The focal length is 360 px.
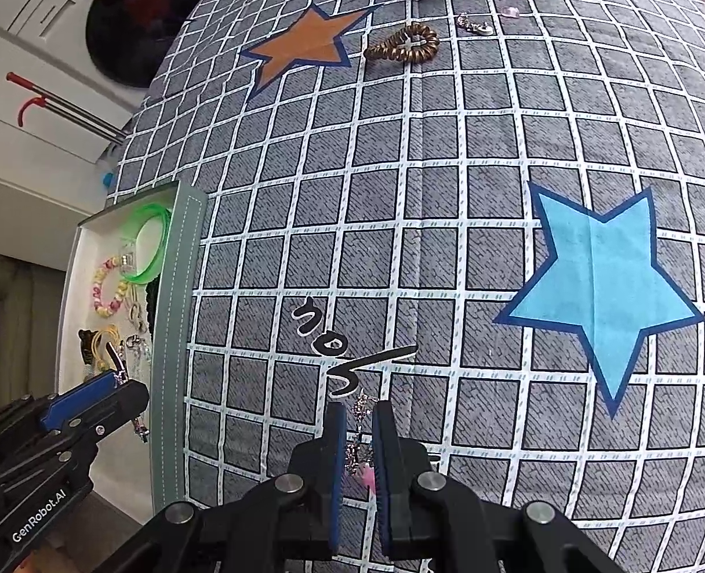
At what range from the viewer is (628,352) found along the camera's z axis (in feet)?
0.496

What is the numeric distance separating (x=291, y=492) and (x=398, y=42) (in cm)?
31.3

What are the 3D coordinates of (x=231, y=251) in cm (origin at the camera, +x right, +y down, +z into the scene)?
(-9.3, -2.8, 26.4)

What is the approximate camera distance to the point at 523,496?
0.154 m

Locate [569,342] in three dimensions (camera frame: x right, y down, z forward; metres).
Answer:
(0.117, 0.028, 0.166)

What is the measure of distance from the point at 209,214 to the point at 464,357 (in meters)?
0.232

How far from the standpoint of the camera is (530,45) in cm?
21.1

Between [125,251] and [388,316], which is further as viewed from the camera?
[125,251]

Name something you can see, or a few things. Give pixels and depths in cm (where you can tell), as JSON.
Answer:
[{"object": "brown coil hair tie", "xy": [404, 43]}, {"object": "checked cloth", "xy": [451, 218], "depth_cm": 20.6}]

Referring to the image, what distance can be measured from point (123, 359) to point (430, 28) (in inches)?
16.19

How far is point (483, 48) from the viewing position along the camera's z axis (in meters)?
0.226

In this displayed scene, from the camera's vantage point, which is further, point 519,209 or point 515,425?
point 519,209

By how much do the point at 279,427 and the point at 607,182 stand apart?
264 mm

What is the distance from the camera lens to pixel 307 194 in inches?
9.80

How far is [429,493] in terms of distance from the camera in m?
0.067

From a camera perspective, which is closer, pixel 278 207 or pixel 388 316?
pixel 388 316

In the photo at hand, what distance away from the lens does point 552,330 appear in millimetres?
171

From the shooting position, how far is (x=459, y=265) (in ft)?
0.654
